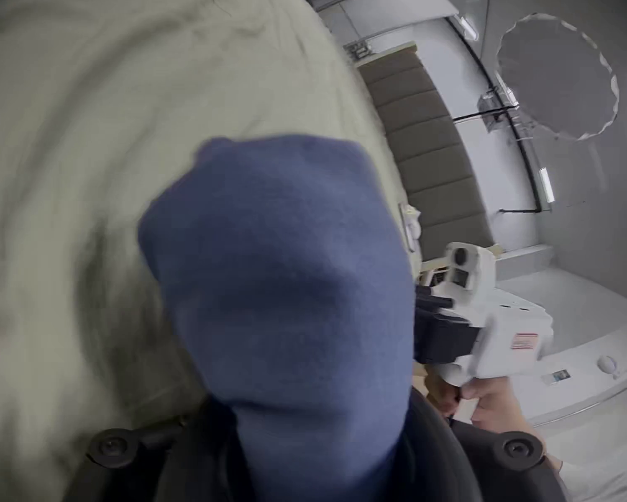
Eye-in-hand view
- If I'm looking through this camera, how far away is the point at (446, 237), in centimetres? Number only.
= 94.6
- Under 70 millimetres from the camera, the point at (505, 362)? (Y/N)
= N.
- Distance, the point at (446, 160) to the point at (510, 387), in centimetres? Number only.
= 101.7
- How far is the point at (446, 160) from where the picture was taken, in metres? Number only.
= 0.909
